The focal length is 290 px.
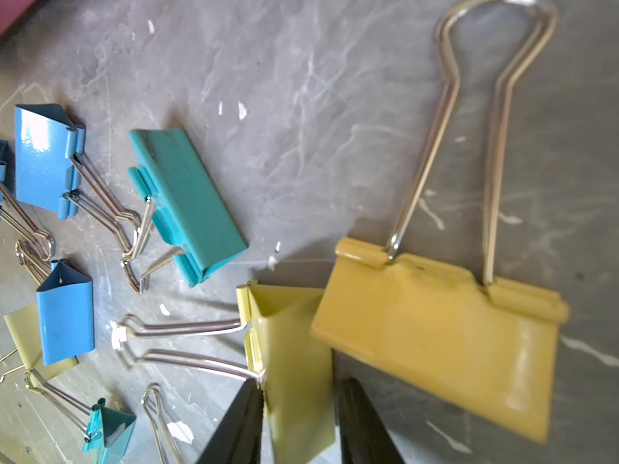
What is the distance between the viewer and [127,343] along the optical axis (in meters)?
0.165

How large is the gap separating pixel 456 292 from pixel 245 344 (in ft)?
0.241

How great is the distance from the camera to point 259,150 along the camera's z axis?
96 millimetres

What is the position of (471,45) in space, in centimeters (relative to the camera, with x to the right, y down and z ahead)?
(3.6, -3.9, 6.6)

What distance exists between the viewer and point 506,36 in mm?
63

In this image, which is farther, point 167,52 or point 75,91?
point 75,91

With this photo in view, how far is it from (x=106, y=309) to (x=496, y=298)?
19.6 cm

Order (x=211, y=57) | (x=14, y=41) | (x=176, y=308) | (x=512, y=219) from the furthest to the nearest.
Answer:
1. (x=14, y=41)
2. (x=176, y=308)
3. (x=211, y=57)
4. (x=512, y=219)

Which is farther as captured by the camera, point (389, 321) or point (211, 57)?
point (211, 57)

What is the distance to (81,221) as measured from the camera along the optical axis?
0.162m

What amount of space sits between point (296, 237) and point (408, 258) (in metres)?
0.036

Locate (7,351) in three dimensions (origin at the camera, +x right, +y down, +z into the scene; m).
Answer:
(-0.320, 0.118, 0.291)

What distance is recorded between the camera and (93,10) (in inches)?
4.75

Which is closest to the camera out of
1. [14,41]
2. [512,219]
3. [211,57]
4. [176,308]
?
[512,219]

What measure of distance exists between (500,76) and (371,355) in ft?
0.219

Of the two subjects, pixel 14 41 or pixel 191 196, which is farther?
pixel 14 41

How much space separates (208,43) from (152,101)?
0.036 m

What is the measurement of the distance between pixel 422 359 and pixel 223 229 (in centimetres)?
7.1

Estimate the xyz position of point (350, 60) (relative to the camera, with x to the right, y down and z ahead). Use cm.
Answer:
(1.1, -4.3, 7.8)

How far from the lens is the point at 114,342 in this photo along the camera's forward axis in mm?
173

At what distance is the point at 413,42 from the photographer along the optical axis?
71 millimetres

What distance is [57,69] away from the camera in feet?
0.468

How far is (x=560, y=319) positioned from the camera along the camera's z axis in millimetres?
64
